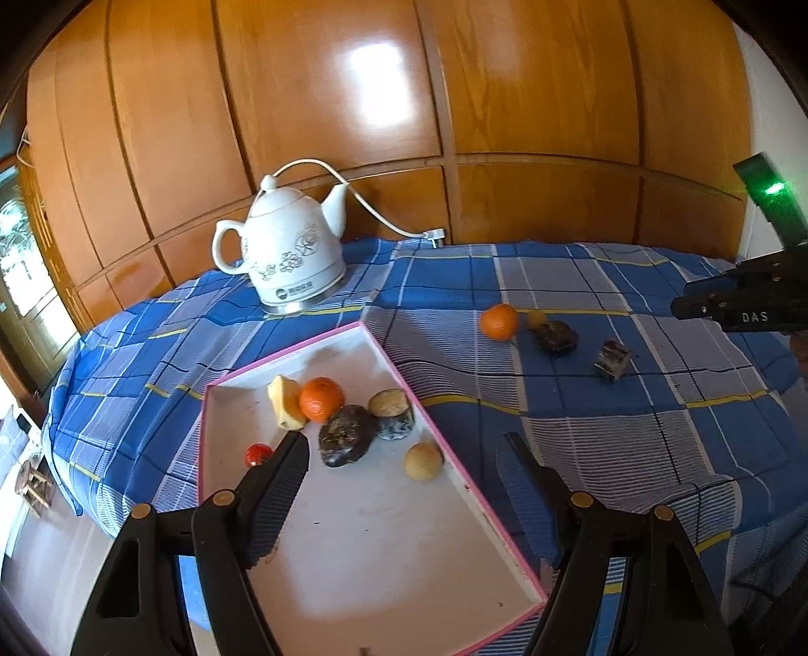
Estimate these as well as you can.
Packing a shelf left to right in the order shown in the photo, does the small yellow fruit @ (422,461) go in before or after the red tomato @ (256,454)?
After.

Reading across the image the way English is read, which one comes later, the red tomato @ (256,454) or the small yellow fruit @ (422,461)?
The small yellow fruit.

